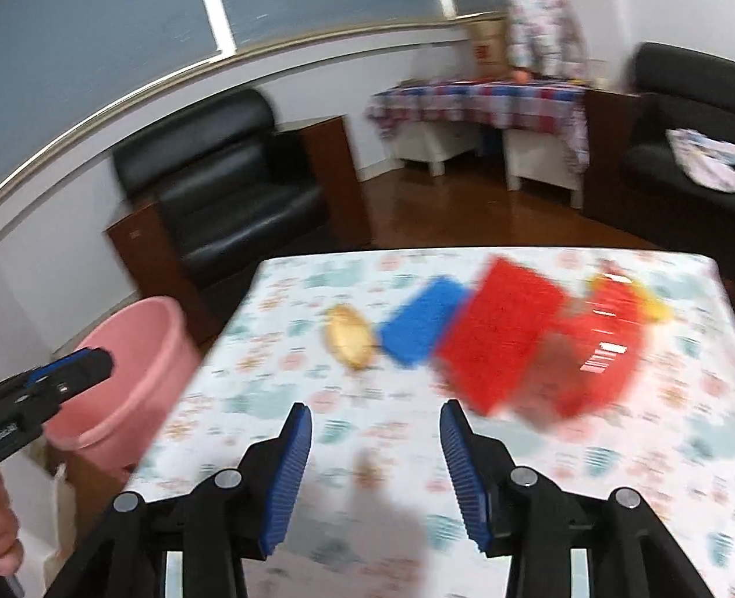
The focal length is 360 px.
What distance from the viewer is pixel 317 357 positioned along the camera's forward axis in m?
0.308

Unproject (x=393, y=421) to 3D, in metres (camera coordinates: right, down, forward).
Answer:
(0.018, 0.085, 0.239)

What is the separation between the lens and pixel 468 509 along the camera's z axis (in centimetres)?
7.7

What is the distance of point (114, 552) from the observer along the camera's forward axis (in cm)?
4.6

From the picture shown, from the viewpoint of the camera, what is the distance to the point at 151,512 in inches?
2.50

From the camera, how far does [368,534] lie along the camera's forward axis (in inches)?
6.94

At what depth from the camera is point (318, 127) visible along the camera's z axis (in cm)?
112.3

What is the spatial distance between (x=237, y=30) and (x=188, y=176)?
84.8 cm

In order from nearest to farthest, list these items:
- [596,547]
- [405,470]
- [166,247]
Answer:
[596,547]
[405,470]
[166,247]

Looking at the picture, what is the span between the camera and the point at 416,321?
0.968ft

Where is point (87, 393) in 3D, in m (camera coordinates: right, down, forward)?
(-0.383, 0.120, 0.363)

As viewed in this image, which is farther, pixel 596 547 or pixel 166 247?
pixel 166 247

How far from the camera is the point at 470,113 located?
150.2 cm

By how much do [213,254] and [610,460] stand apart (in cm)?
115.2

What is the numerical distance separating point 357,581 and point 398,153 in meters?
2.299

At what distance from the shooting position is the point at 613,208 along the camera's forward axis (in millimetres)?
1129

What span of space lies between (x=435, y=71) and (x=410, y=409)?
2.017 metres

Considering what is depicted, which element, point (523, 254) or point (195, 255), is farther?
point (195, 255)

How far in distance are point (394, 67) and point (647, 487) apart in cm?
238.9

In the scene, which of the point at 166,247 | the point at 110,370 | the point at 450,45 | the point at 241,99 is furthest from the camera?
the point at 450,45

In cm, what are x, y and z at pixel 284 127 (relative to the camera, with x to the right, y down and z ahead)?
(-34.7, -71.3, 134.2)

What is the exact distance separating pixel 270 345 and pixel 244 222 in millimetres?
923
